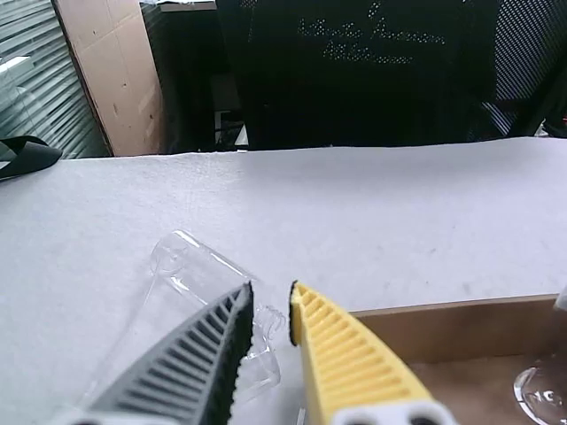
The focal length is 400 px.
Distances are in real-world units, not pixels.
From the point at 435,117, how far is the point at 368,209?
0.247 m

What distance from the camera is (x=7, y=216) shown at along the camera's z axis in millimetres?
384

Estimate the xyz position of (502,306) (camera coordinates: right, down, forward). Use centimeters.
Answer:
(12.0, 5.1, 22.0)

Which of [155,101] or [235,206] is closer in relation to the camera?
[235,206]

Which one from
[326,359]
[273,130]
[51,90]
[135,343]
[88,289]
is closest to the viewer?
[326,359]

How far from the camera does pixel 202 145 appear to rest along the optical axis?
59.74 inches

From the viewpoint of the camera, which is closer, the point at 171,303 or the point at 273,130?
the point at 171,303

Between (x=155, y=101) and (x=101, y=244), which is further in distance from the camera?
(x=155, y=101)

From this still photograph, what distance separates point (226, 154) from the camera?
0.460 metres

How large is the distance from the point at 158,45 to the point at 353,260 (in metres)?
1.091

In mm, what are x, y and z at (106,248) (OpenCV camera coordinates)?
(-152, 30, 343)

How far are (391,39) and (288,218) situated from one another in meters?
0.255

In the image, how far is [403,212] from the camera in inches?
14.44

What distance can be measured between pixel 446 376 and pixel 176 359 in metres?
0.200

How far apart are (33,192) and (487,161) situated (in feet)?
1.572

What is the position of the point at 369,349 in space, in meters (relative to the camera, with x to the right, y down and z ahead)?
(0.021, 0.034, 0.100)

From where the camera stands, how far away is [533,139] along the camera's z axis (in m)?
0.466

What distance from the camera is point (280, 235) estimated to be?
347 millimetres

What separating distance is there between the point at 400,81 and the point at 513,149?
6.10 inches

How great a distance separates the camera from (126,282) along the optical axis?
31.1 cm

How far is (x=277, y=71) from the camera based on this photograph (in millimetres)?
504

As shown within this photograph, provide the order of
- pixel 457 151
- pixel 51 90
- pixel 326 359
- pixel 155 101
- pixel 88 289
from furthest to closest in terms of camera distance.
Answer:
pixel 155 101 > pixel 51 90 > pixel 457 151 > pixel 88 289 > pixel 326 359

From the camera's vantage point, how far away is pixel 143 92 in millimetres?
1059
